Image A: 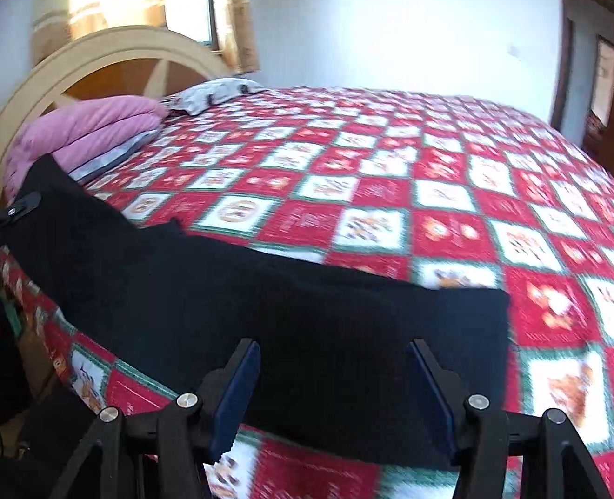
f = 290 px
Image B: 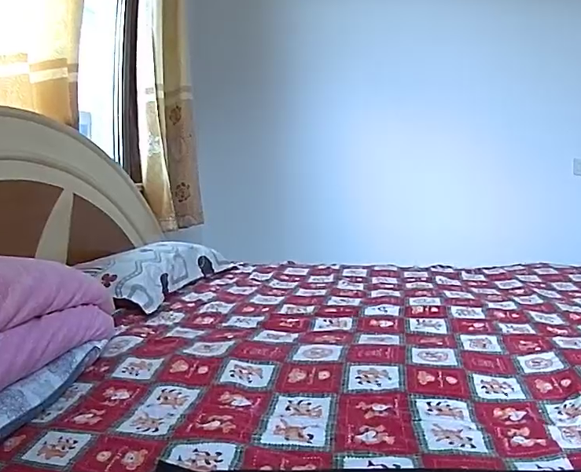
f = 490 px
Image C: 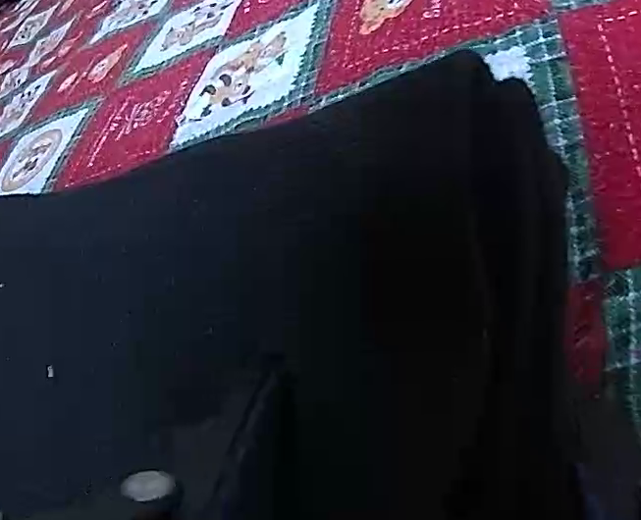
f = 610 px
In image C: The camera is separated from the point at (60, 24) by 62 cm.
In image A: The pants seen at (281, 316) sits 22 cm from the camera.
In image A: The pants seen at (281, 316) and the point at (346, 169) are 32 cm apart.
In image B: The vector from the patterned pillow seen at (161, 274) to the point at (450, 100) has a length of 184 cm.
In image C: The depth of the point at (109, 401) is 16 cm.
